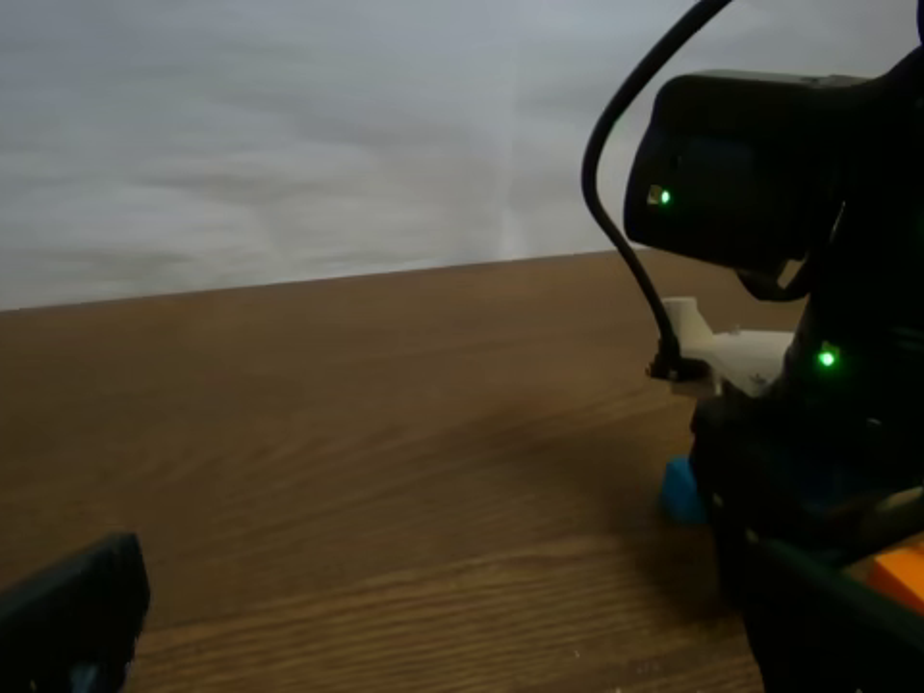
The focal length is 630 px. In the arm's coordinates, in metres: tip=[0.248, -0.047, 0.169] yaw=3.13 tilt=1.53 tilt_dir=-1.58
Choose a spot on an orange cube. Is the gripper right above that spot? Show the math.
Orange cube: at (919, 578)
Where the gripper would land: below the image
Gap right in the image ≈ 0.182 m
Gap up in the image ≈ 0.103 m
Image right, in the arm's axes = (cos(yaw), sin(yaw)) = (cos(3.13), sin(3.13)) = (-1.000, 0.012)
Image up, in the arm's axes = (-sin(yaw), cos(yaw)) = (-0.012, -1.000)
Move = gap right × image right + gap up × image up = 0.182 × (-1.000, 0.012) + 0.103 × (-0.012, -1.000) = (-0.183, -0.101) m
New position = tip + move = (0.248, -0.047) + (-0.183, -0.101) = (0.065, -0.148) m
Length of the move = √((-0.183)² + (-0.101)²) = 0.209 m
Lined up (within 0.02 m)? 0.209 ≥ 0.02, so no
